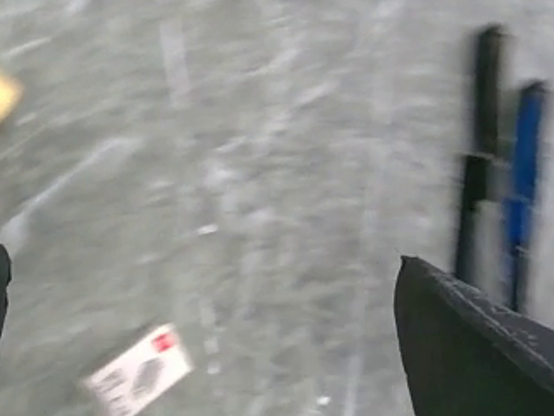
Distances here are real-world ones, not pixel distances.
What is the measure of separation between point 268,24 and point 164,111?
0.12 metres

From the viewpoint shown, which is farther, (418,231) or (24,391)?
(418,231)

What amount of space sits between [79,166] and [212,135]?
3.79 inches

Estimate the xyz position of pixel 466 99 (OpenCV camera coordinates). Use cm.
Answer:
(17.4, -10.1, 62.9)

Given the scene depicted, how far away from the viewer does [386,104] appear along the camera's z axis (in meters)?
0.55

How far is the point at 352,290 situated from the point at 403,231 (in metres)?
0.08

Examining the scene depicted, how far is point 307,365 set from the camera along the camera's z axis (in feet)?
1.48

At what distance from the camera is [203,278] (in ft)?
1.33

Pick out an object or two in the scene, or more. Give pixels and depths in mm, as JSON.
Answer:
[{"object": "small white box", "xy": [138, 375], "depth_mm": 350}, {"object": "stapler", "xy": [478, 152], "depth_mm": 610}]

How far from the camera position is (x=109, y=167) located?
0.38m

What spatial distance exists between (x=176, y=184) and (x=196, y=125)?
4.4 cm

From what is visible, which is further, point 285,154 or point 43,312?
point 285,154

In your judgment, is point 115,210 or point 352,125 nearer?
point 115,210

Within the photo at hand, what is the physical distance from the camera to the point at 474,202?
58.7 centimetres

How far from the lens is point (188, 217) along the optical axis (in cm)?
40.5

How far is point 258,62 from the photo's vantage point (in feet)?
1.53

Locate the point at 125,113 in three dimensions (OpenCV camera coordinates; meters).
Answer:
(-0.090, -0.056, 0.388)

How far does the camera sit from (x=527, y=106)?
662 millimetres
